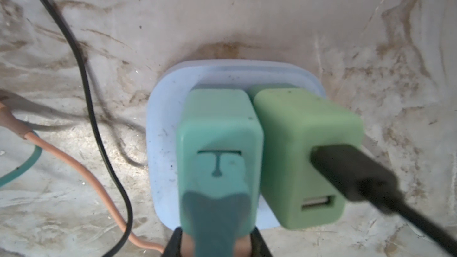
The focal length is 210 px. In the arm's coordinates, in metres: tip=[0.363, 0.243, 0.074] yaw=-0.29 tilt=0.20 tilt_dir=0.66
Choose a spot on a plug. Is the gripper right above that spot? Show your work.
Plug: at (304, 122)
Going straight down, the gripper lands at: (208, 167)
Error right in the picture ≈ 0.023 m
Error up in the picture ≈ 0.056 m
Picture right, in the arm's axes = (cos(yaw), sin(yaw)) = (cos(-0.29), sin(-0.29)) = (0.958, -0.286)
Picture up, in the arm's axes = (-sin(yaw), cos(yaw)) = (0.286, 0.958)
Move = error right × picture right + error up × picture up = 0.023 × (0.958, -0.286) + 0.056 × (0.286, 0.958) = (0.038, 0.047) m
Goal = tip + move = (0.363, 0.243) + (0.038, 0.047) = (0.401, 0.290) m
Distance to move = √(0.038² + 0.047²) = 0.060 m
Lined up (within 0.02 m)? 0.060 ≥ 0.02, so no
